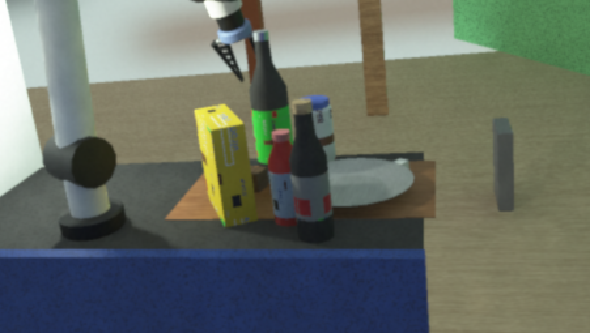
(1) Tell me the distance from the camera to the bottle seen at x=281, y=178.
Solution: That's 44.6 inches.
(2) Tell me the distance from the camera to the spot at x=58, y=88.
Solution: That's 44.3 inches.
(3) Tell me the distance from the camera to the plate seen at x=366, y=180.
Solution: That's 51.5 inches.
(4) Tell me the distance from the camera to the spot at x=109, y=205.
Solution: That's 48.8 inches.
(5) Tell me the distance from the camera to the spot at x=313, y=239.
Solution: That's 43.0 inches.
(6) Tell me the distance from the camera to the spot at x=420, y=242.
Solution: That's 42.0 inches.
(7) How far off is the spot at x=267, y=191 from whoever took this picture?
Solution: About 52.0 inches from the camera.
(8) how far is the plate seen at x=366, y=180 from the bottle seen at x=281, y=178 in real life
Solution: Just about 9.3 inches.
